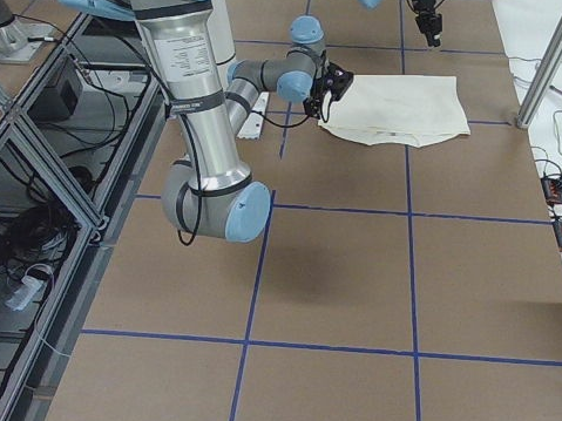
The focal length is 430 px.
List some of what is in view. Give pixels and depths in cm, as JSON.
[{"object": "black orange connector module", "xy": [553, 185], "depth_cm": 137.8}, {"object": "black power adapter box", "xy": [54, 103], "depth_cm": 242.4}]
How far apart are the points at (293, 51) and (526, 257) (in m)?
0.798
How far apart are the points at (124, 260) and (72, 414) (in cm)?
37.9
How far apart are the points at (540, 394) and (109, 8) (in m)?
1.106
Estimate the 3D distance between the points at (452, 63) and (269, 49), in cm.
70.6
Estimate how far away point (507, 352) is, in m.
1.011
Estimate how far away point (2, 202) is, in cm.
216.4
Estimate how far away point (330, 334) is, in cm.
103.3
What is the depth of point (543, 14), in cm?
203.2
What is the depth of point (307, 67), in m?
1.001
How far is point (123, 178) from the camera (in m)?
2.396
